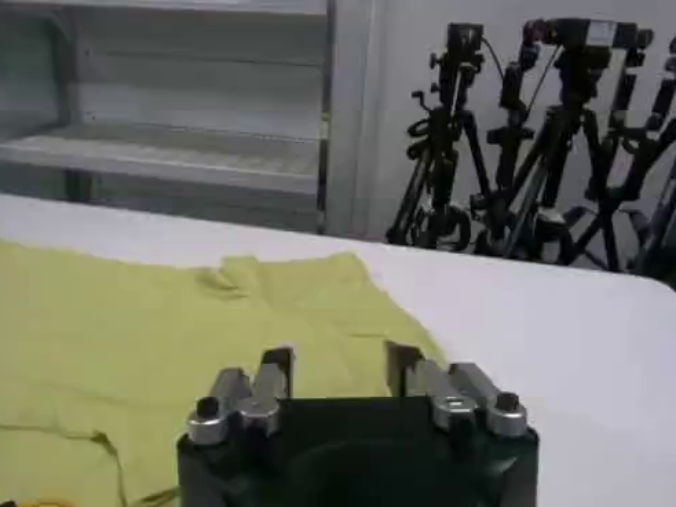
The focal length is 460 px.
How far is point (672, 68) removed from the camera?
1097 millimetres

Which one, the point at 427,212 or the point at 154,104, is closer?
the point at 427,212

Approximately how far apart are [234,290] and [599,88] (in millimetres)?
1274

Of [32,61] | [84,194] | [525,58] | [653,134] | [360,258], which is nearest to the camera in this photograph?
[360,258]

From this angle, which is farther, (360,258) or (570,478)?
(360,258)

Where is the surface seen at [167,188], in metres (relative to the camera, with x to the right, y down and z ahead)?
(-0.547, -0.209, 1.455)

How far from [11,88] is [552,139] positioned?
140.2 cm

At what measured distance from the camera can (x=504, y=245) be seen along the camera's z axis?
42.85 inches

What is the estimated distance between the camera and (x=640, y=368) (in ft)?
1.191

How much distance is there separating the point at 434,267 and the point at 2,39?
1333mm

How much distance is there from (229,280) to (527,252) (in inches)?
34.42

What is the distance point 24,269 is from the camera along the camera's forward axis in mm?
446

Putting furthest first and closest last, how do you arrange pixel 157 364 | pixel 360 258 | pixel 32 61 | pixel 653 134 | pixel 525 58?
pixel 32 61 → pixel 653 134 → pixel 525 58 → pixel 360 258 → pixel 157 364

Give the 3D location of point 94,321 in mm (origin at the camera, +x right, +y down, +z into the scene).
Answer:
(-203, 57, 373)

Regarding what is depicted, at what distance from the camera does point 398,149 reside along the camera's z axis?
147.0 cm

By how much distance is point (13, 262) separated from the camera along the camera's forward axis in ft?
1.497

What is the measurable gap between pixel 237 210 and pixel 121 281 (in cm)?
102.4

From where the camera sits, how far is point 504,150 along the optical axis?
1.033 metres

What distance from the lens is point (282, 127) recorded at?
1.361 metres

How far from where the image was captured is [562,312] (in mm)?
434

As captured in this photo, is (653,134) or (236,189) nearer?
(653,134)

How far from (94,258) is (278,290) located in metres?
0.206

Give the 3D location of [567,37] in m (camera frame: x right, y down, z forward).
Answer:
(0.483, -0.452, 0.966)
